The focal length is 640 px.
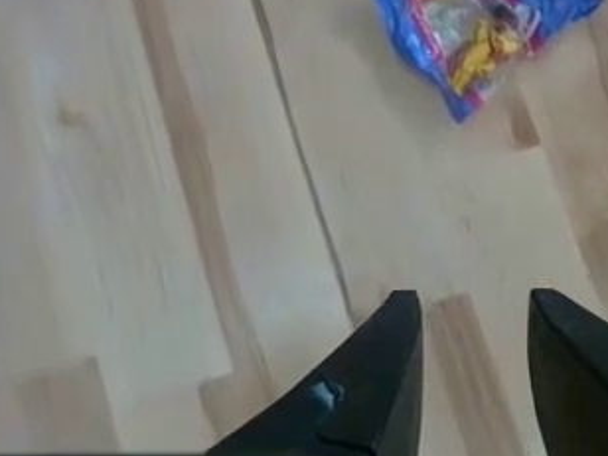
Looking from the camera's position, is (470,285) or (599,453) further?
(470,285)

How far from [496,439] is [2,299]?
0.180 metres

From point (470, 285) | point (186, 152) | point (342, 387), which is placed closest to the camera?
point (342, 387)

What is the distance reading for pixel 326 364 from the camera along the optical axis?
0.077 meters

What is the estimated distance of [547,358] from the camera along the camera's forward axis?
89 mm

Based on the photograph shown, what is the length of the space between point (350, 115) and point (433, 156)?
1.37 inches

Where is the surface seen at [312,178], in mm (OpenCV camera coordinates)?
(4, -18, 240)

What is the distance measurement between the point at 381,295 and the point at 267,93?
0.086 metres

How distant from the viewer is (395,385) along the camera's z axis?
0.229 feet

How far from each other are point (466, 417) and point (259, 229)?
0.100 m

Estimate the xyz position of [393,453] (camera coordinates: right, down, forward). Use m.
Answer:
(0.009, 0.023, 0.065)

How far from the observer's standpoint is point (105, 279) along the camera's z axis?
24.6cm

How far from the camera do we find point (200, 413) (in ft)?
0.769

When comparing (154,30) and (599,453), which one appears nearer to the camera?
(599,453)

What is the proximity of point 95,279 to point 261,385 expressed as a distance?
70mm

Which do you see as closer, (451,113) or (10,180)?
(451,113)

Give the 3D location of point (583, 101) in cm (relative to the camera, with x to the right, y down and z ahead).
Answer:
(10.6, -4.8, 22.9)

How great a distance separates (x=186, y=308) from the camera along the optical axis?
240 mm

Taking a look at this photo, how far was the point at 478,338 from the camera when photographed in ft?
0.734

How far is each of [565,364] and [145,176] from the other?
0.637 feet

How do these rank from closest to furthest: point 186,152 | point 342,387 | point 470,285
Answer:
point 342,387 → point 470,285 → point 186,152

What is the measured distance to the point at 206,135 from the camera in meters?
0.248

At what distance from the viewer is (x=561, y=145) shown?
22.8 cm
